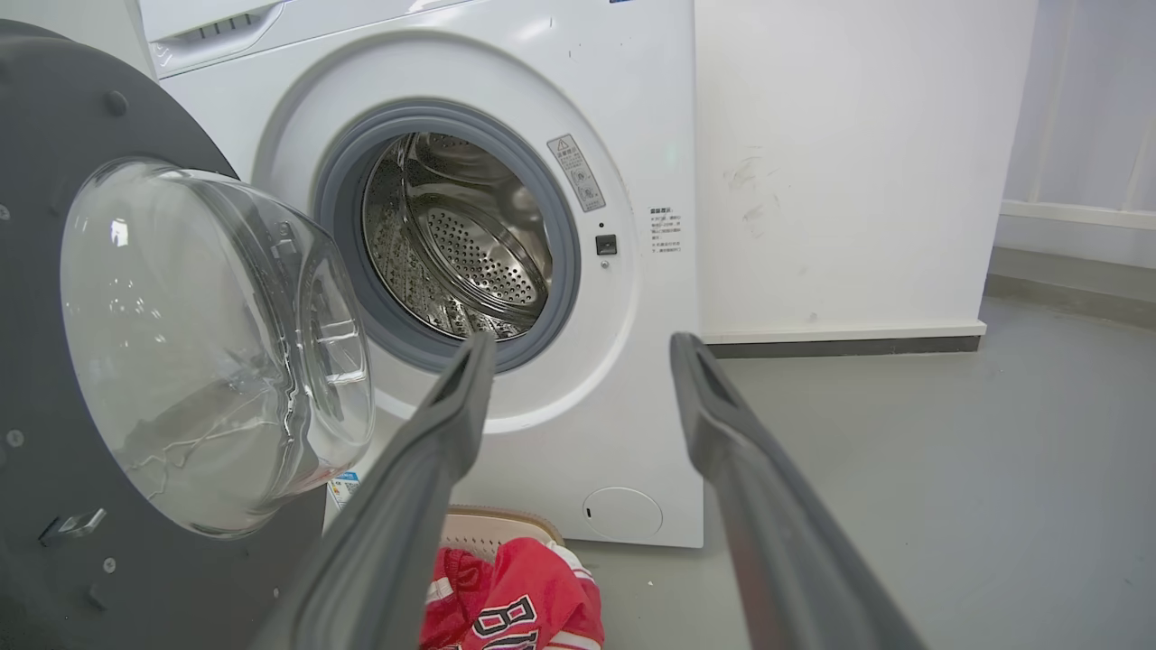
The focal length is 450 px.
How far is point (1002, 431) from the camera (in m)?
0.79
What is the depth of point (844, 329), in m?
1.06
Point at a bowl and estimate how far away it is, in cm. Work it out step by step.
Location: (208, 343)
Edges: (143, 157), (283, 503)
Size in pixels = sqrt((283 - 143)**2 + (503 - 157)**2) = 373 px
Physical size ~ 26.4 cm
Depth = focal length * physical size / size in pixels = 450 * 26.4 / 373 = 31.8 cm
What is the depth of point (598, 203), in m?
0.47
